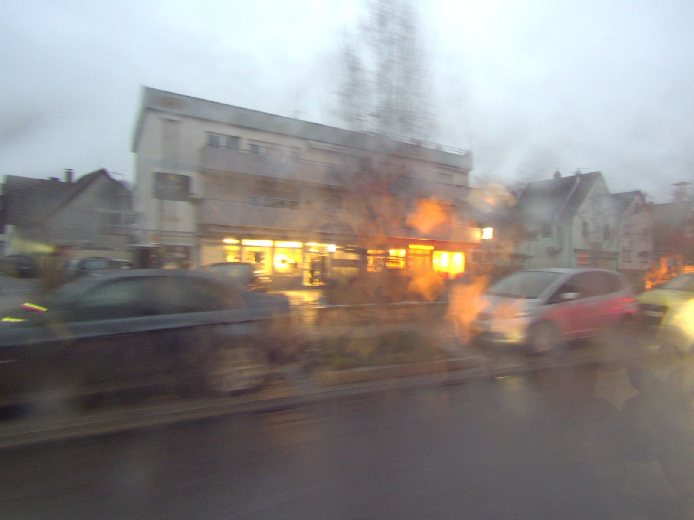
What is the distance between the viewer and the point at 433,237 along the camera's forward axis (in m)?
31.0

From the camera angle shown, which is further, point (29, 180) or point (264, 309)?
point (29, 180)

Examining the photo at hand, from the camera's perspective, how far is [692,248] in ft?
74.9

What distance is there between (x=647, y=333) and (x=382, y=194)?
24.6 feet

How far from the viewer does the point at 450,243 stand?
31.6 meters

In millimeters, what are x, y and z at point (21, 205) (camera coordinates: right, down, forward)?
(-31832, -5146, 43009)

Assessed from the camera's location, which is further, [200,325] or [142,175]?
[142,175]

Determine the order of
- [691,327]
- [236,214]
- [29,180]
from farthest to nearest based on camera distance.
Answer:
[29,180], [236,214], [691,327]

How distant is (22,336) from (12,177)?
51815mm

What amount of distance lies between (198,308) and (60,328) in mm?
1291

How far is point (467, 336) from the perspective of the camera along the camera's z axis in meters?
7.80

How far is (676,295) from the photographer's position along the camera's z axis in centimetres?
957

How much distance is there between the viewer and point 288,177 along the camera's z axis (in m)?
25.9

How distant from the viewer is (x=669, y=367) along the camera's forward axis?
30.6 feet

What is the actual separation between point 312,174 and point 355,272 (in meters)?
14.2

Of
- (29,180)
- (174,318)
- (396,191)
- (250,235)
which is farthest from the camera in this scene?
(29,180)

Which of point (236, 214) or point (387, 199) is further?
point (236, 214)

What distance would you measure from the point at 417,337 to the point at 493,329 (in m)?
1.60

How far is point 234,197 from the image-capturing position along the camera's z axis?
2525 centimetres

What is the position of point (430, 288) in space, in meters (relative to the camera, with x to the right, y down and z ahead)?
(2.48, 0.82, 12.49)

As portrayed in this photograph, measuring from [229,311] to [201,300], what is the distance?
1.11 ft

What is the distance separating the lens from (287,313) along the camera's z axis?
545 centimetres

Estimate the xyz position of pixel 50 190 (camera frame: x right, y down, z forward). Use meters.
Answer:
(-31.08, -6.98, 46.05)
